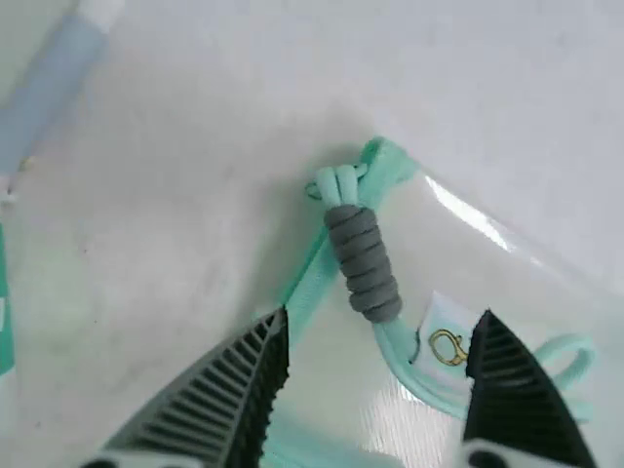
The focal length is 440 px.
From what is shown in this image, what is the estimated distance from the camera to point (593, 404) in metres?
0.22

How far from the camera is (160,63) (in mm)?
169

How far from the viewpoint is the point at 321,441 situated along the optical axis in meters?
0.19

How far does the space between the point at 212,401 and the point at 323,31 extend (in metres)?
0.15

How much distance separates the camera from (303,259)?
18.4cm

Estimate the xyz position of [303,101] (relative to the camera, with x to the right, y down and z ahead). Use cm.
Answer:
(-0.3, -5.5, 18.0)

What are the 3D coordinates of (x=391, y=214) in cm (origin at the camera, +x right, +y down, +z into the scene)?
(3.5, -1.0, 18.9)

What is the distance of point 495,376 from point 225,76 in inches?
5.59

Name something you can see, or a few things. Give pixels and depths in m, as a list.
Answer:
- pale blue pen (49,88): 0.162 m

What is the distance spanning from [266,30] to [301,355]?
5.23 inches

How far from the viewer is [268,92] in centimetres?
17.7

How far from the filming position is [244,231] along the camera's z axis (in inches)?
7.05

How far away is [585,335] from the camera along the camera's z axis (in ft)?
0.69

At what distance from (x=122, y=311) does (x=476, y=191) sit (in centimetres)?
15.7

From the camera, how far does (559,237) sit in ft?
0.68
